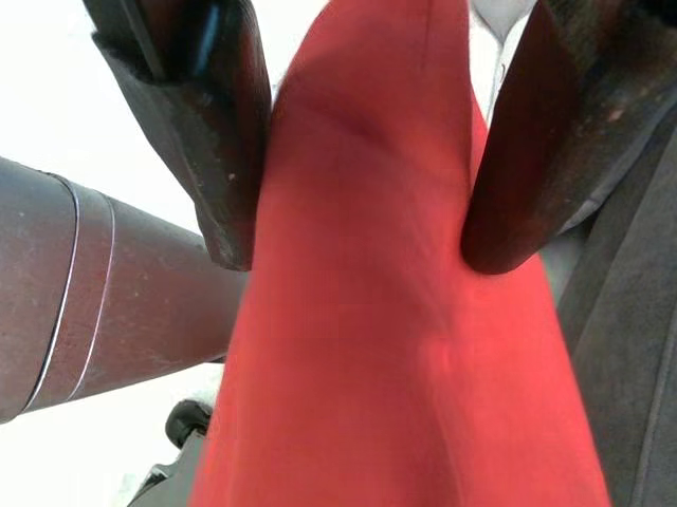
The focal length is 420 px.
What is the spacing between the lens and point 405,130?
8.3 cm

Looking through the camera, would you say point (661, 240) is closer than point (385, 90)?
No

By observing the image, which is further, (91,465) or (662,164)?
(91,465)

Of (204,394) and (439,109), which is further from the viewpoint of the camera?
(204,394)

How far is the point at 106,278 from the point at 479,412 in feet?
0.411

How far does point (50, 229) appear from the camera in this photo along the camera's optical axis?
4.91 inches

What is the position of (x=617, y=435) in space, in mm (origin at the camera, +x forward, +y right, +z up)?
(321, 215, -138)

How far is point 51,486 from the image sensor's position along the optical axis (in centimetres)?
60.2

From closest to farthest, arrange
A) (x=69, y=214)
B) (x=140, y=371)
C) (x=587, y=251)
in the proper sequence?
(x=69, y=214) → (x=140, y=371) → (x=587, y=251)

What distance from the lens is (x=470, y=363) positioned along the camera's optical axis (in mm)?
83

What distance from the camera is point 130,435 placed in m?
0.613

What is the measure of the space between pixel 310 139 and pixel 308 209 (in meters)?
0.014

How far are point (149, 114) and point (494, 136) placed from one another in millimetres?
52

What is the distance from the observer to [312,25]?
0.092 meters

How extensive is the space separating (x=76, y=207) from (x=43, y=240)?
0.017 metres

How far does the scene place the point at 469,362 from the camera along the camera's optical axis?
0.272ft

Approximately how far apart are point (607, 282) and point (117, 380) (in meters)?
0.455

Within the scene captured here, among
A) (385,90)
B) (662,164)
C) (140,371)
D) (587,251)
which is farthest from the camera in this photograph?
(587,251)

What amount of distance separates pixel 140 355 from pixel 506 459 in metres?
0.132

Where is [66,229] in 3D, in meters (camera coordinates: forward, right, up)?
(0.129, -0.086, 0.009)

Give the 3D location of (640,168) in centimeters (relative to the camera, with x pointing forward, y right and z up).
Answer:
(50.1, 36.4, 11.0)

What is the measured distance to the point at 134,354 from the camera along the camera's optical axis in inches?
6.07

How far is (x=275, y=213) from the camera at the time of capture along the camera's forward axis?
6.6cm
